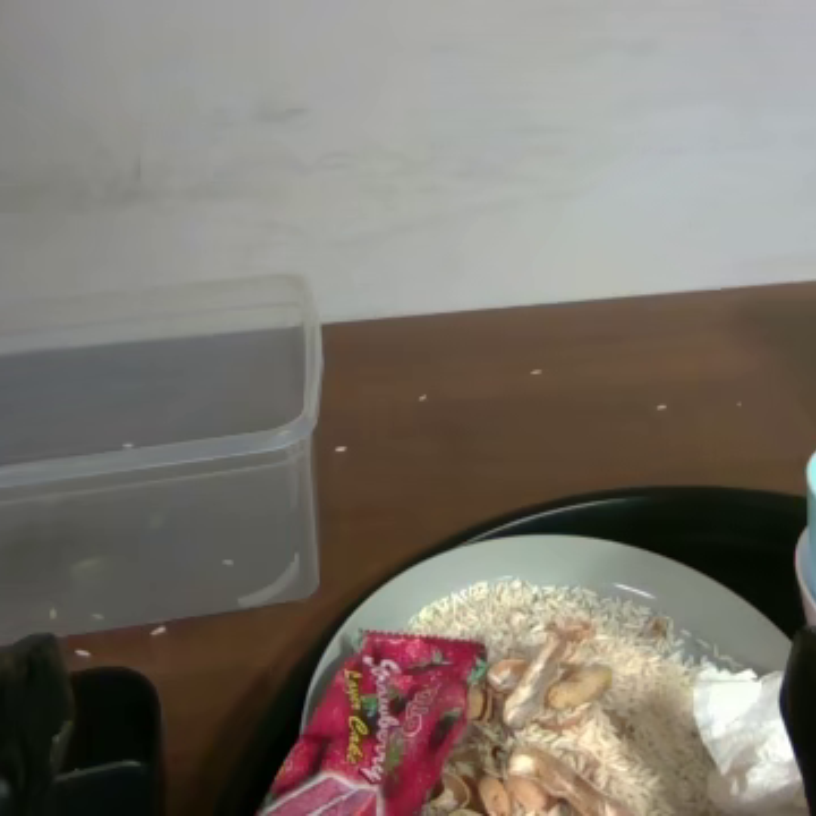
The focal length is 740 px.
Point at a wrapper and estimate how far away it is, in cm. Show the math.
Location: (384, 724)
Edges: (321, 700), (443, 770)
Span in pixels = √((443 - 321)² + (770 - 700)²) = 141 px
Actual span ≈ 4.8 cm
Depth = focal length × actual span / span in pixels = 740 × 4.8 / 141 = 25.2 cm
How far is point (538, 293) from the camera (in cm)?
62.0
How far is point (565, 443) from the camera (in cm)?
44.5
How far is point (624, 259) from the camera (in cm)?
61.6
